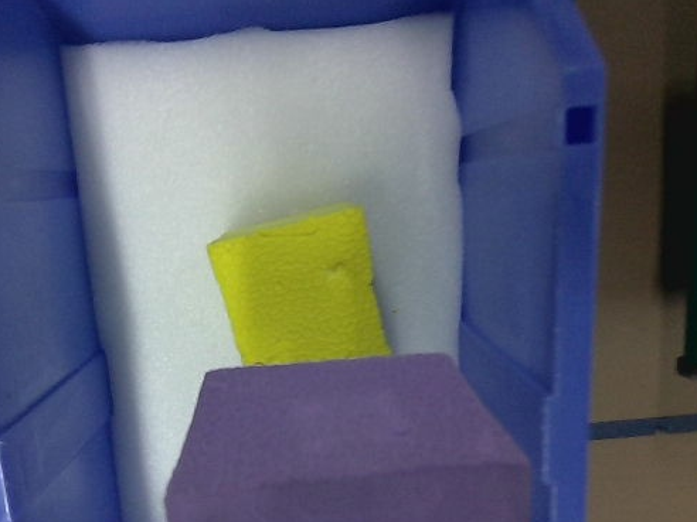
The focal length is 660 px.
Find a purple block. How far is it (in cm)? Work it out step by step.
Location: (350, 505)
Edge pixels: (166, 504), (529, 504)
Span in pixels = 529 - 166 = 363 px
Actual span ≈ 5.9 cm
Distance from the camera = focal length * actual span / span in pixels = 660 * 5.9 / 363 = 10.7 cm
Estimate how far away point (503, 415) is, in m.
0.246
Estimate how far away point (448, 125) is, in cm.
28.9
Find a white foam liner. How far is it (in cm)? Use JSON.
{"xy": [259, 146], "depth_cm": 29.4}
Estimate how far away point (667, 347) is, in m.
0.339
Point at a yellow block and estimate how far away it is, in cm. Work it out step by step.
Location: (301, 286)
Edge pixels: (225, 305), (373, 277)
Span in pixels = sqrt((373 - 225)^2 + (305 - 277)^2) = 151 px
Actual span ≈ 5.6 cm
Distance from the camera = focal length * actual span / span in pixels = 660 * 5.6 / 151 = 24.5 cm
